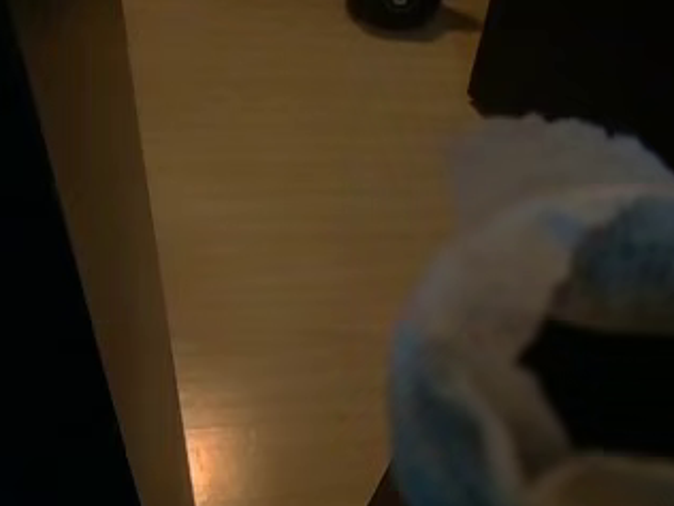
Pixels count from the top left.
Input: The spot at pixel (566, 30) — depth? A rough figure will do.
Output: 94 cm
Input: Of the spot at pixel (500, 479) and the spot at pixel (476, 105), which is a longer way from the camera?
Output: the spot at pixel (476, 105)
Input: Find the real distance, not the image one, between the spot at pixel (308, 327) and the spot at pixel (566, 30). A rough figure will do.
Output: 43 cm
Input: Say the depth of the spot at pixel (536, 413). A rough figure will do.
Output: 7 cm
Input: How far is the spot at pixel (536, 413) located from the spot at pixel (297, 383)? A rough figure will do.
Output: 83 cm
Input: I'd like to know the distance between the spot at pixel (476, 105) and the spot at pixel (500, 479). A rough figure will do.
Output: 108 cm
